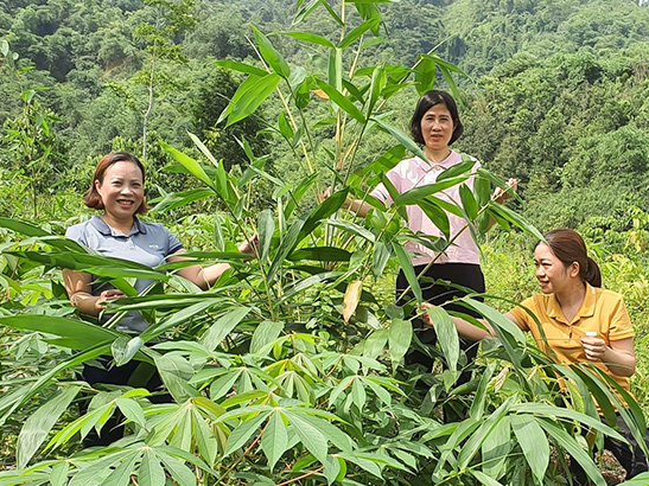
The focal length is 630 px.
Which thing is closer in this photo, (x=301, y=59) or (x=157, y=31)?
(x=157, y=31)

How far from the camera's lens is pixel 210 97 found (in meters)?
16.4

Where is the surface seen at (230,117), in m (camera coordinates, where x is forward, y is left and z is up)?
(1.35, 0.20, 0.27)

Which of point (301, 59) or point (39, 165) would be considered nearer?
point (39, 165)

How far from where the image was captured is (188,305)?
3.95 feet

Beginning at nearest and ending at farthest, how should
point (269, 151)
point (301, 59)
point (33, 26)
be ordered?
point (269, 151)
point (33, 26)
point (301, 59)

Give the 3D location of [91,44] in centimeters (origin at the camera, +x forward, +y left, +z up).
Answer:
(3811, 1401, 1198)

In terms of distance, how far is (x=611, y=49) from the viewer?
139ft

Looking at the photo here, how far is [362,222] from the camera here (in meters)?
1.62

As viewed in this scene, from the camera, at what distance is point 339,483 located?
0.93 metres

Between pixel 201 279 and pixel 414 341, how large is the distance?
1.89ft

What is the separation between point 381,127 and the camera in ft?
4.36

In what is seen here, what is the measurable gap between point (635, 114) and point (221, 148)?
52.3 feet

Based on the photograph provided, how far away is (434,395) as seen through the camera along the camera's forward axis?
1255 mm

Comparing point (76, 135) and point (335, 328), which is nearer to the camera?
point (335, 328)

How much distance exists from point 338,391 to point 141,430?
28 cm

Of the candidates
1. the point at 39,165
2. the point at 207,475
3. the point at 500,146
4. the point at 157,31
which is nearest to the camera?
the point at 207,475

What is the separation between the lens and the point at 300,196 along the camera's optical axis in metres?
1.35

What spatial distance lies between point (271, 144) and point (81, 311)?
1866cm

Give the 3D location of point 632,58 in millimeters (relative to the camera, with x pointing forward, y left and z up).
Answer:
(29060, -14328, 8569)

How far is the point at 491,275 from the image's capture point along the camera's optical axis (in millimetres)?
4088

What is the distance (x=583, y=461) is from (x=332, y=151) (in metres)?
0.97

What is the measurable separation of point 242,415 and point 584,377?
2.60 feet
